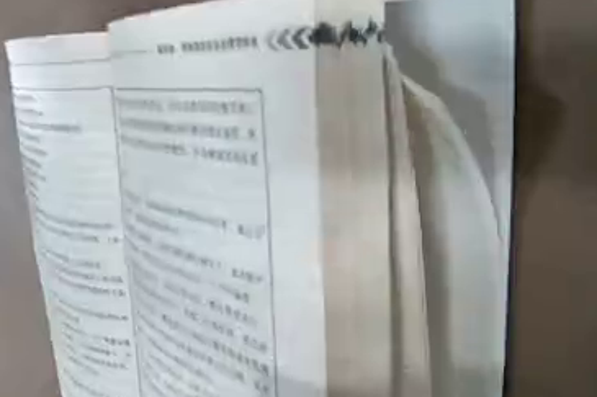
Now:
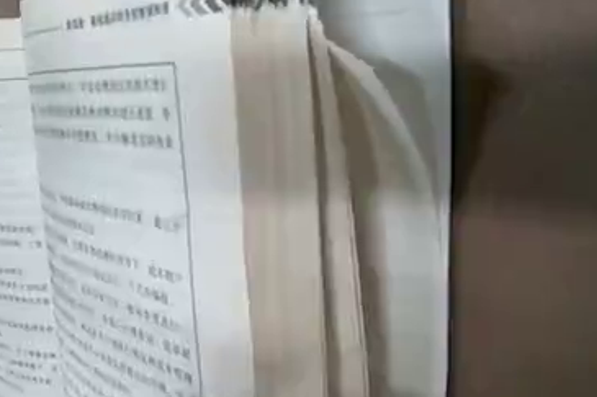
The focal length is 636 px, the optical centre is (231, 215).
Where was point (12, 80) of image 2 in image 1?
[96, 90]
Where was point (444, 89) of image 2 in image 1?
[507, 112]
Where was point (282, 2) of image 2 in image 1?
[361, 41]
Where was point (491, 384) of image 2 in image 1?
[545, 373]
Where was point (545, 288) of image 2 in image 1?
[596, 290]
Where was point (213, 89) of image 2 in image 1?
[302, 112]
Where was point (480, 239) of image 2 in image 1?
[537, 245]
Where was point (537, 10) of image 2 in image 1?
[594, 48]
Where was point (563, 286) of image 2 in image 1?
out of view
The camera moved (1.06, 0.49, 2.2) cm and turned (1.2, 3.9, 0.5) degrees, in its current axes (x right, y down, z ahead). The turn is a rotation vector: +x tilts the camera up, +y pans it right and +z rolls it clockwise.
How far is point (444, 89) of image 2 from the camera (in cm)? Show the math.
Match in image 1: (507, 112)
Lens distortion: small
With the camera's turn undone = (507, 112) rotated by (-1.2, -3.9, -0.5) degrees = (455, 126)
Disparity in y = 126 - 89 = 37 px
Pixels from centre = 126 - 215 = -89 px
Depth = (focal length * move down - pixels from centre * move ahead) / disparity = (636 * 0.49 - (-89) * 2.2) / 37 = (311.64 - (-195.8)) / 37 = 507.44 / 37 = 13.7 cm
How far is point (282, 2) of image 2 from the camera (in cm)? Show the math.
Match in image 1: (361, 41)
Lens distortion: small
With the camera's turn undone = (361, 41) rotated by (-1.2, -3.9, -0.5) degrees = (314, 56)
Disparity in y = 56 - 2 = 54 px
Pixels from centre = 56 - 215 = -159 px
Depth = (focal length * move down - pixels from centre * move ahead) / disparity = (636 * 0.49 - (-159) * 2.2) / 54 = (311.64 - (-349.8)) / 54 = 661.44 / 54 = 12.2 cm
